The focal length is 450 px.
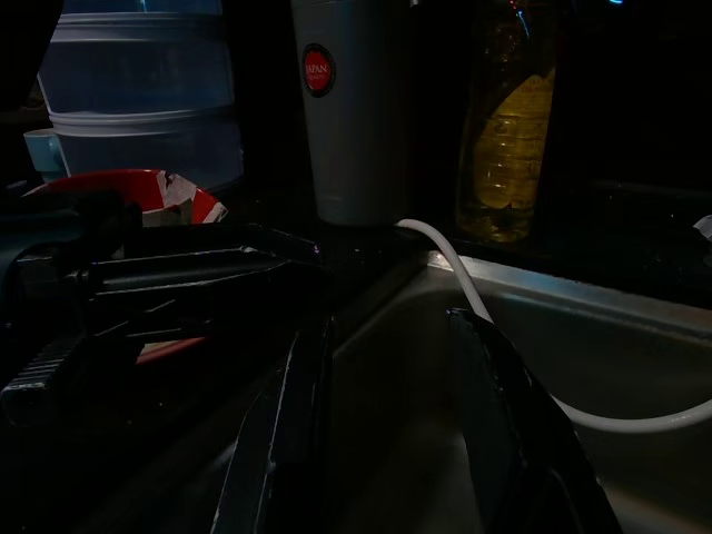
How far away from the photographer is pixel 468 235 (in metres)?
0.457

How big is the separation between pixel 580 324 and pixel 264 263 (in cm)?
34.7

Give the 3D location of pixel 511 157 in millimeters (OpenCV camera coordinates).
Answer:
(147, -95, 419)

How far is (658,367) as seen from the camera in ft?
1.184

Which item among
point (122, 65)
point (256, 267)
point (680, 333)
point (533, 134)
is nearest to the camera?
point (256, 267)

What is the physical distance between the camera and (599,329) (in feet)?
1.235

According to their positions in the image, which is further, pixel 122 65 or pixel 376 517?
pixel 122 65

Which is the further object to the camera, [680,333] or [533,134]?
[533,134]

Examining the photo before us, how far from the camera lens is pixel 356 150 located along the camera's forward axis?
43.1 cm

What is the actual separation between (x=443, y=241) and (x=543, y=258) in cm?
9.2

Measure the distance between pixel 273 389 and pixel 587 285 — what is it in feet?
1.224

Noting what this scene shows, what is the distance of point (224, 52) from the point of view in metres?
0.562

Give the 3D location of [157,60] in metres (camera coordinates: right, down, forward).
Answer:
(-0.223, -0.224, 0.508)

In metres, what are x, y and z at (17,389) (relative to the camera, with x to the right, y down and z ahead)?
(-0.076, 0.030, 0.100)

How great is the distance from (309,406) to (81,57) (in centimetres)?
55.3

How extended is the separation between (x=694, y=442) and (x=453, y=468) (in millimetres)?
204

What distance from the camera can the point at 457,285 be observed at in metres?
0.425

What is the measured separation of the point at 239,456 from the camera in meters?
0.070

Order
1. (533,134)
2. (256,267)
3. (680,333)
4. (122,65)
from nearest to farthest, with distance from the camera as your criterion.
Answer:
1. (256,267)
2. (680,333)
3. (533,134)
4. (122,65)

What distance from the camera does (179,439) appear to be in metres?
0.244

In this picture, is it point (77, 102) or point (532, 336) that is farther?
point (77, 102)

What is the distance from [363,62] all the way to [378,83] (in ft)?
0.074

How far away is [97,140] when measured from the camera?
51.5 centimetres
